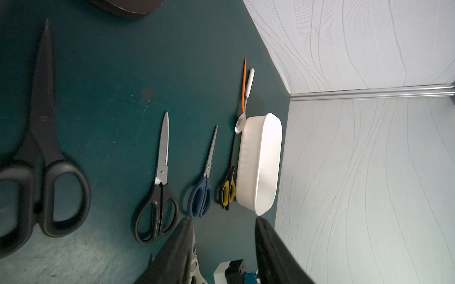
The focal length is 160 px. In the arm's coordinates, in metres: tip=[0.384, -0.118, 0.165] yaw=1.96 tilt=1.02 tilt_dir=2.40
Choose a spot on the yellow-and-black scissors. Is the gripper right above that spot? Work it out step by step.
Yellow-and-black scissors: pixel (229, 194)
Where the gripper would land: (114, 178)
Error right in the picture ≈ 0.224 m
Error up in the picture ≈ -0.099 m
Picture right, in the arm's axes = (cos(yaw), sin(yaw)) = (cos(1.96), sin(1.96)) = (-0.379, 0.925)
Picture up, in the arm's axes = (-sin(yaw), cos(yaw)) = (-0.925, -0.379)
Move = error right * picture right + error up * picture up = 0.224 * (-0.379, 0.925) + (-0.099) * (-0.925, -0.379) = (0.007, 0.245) m
New position = tip + move = (0.384, -0.118) + (0.007, 0.245) = (0.391, 0.127) m
Length of the move = sqrt(0.007^2 + 0.245^2) = 0.245 m
Lined up (within 0.02 m)? 0.245 >= 0.02, so no
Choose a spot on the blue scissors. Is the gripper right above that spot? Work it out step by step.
Blue scissors: pixel (199, 199)
Where the gripper would land: (114, 178)
Error right in the picture ≈ 0.129 m
Error up in the picture ≈ -0.072 m
Picture right, in the arm's axes = (cos(yaw), sin(yaw)) = (cos(1.96), sin(1.96)) = (-0.379, 0.925)
Picture up, in the arm's axes = (-sin(yaw), cos(yaw)) = (-0.925, -0.379)
Move = error right * picture right + error up * picture up = 0.129 * (-0.379, 0.925) + (-0.072) * (-0.925, -0.379) = (0.018, 0.147) m
New position = tip + move = (0.384, -0.118) + (0.018, 0.147) = (0.402, 0.029) m
Length of the move = sqrt(0.018^2 + 0.147^2) = 0.148 m
Lined up (within 0.02 m)? 0.148 >= 0.02, so no
